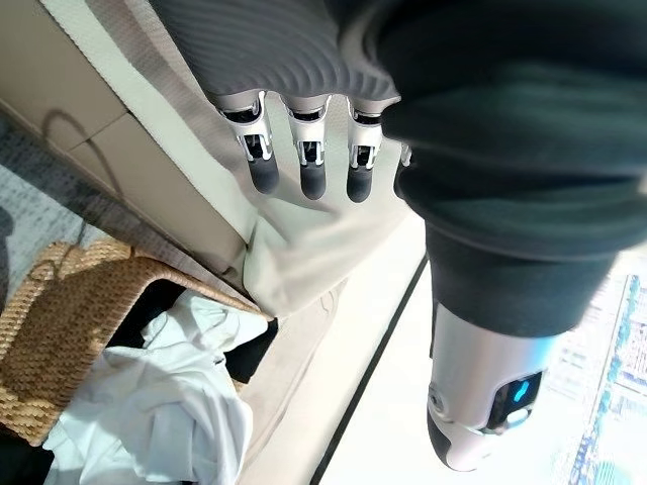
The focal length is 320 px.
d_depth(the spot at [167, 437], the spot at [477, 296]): 29 cm.
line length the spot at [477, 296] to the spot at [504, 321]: 1 cm.
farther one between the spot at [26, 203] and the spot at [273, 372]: The spot at [273, 372].
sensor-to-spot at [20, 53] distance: 18 cm.
